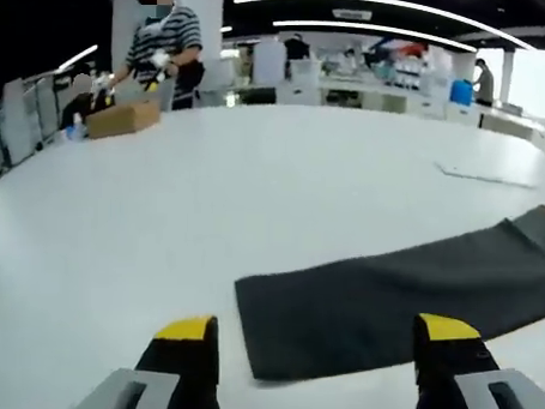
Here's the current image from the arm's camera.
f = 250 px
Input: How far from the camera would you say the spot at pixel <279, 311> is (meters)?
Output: Somewhere near 0.167 m.
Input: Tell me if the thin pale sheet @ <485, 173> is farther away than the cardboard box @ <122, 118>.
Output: no
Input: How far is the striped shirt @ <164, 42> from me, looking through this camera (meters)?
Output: Around 0.998 m.
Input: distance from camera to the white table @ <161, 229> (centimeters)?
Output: Around 26.6 cm.
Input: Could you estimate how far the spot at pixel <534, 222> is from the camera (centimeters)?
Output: Maybe 21.2 cm.
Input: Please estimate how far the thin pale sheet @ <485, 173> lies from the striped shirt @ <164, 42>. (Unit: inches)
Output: approx 54.1 in
